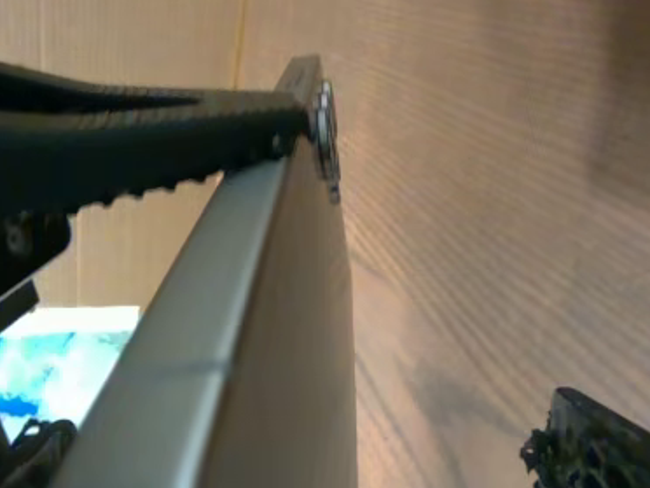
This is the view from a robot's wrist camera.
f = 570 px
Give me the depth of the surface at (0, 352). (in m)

0.76 m

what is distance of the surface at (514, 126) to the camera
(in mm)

241 mm

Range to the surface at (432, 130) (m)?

0.30 m

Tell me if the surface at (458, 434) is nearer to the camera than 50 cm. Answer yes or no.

yes

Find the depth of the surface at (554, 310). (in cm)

22 cm

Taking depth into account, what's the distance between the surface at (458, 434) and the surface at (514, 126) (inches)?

6 in

